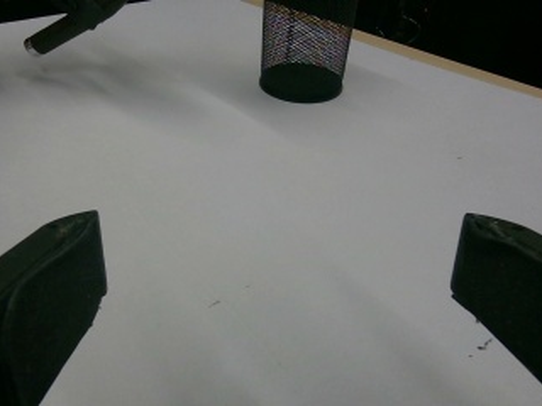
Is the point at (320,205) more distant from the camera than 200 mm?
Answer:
Yes.
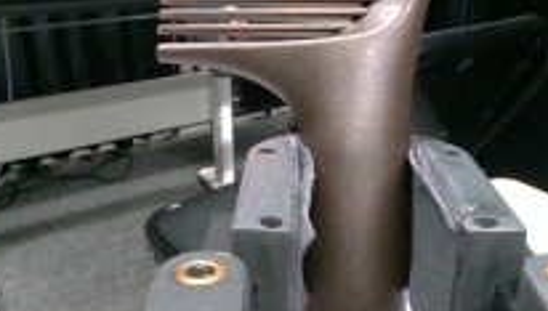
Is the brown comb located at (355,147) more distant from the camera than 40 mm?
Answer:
Yes.
